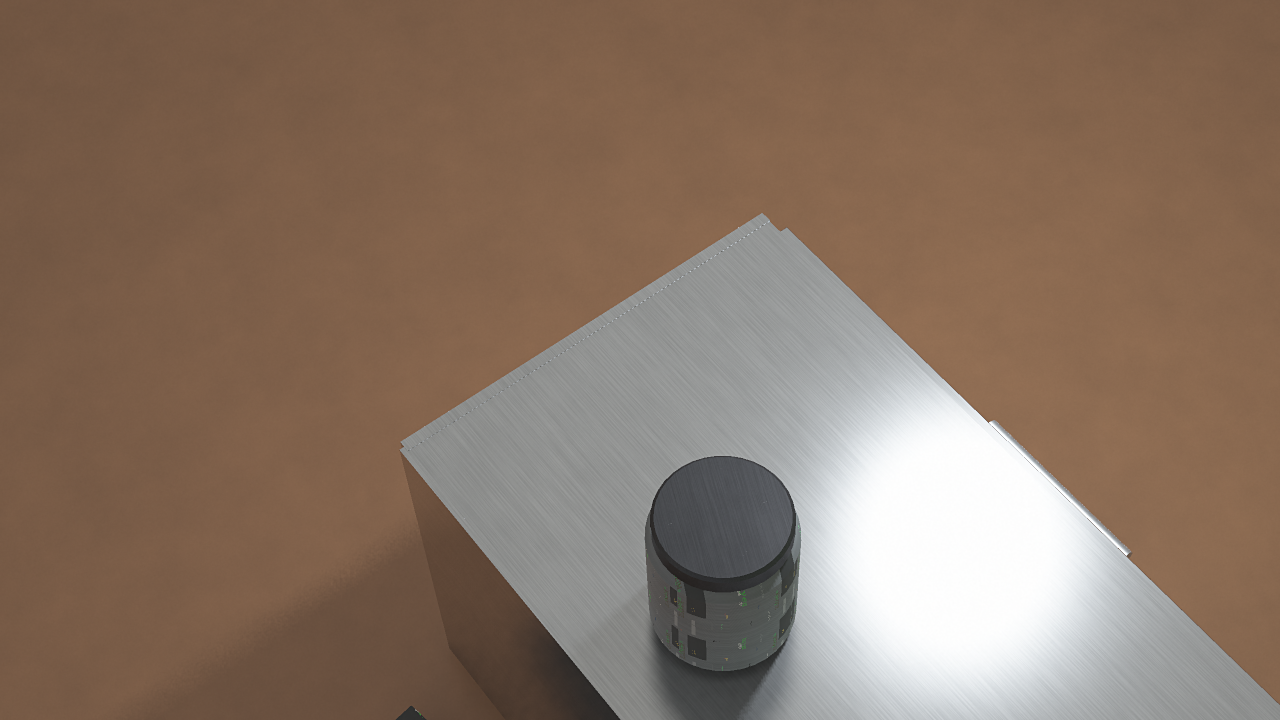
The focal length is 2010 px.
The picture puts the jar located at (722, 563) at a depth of 4 feet.
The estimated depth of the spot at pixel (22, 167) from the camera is 6 feet.
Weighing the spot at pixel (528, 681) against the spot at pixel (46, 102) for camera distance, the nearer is the spot at pixel (528, 681).
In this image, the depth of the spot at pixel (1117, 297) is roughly 5 feet.
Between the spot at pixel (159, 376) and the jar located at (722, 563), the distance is 2 feet.
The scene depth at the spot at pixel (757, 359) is 4 feet.
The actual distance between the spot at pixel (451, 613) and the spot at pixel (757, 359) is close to 1 foot.
